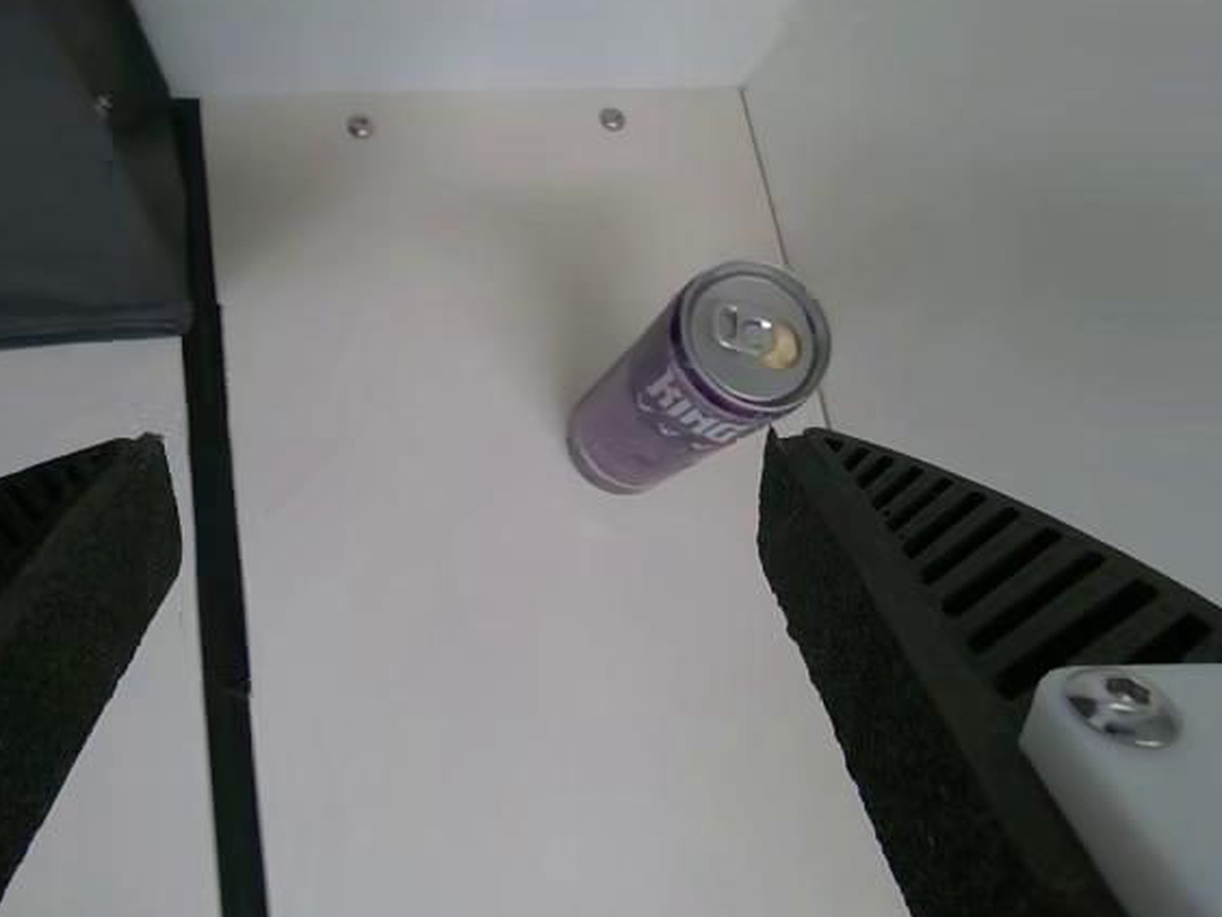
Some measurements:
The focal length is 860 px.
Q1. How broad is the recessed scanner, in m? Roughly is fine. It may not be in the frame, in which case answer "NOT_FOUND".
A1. NOT_FOUND

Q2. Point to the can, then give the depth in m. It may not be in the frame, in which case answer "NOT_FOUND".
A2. (x=670, y=402), 0.30 meters

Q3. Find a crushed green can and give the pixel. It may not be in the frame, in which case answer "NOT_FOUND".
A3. NOT_FOUND

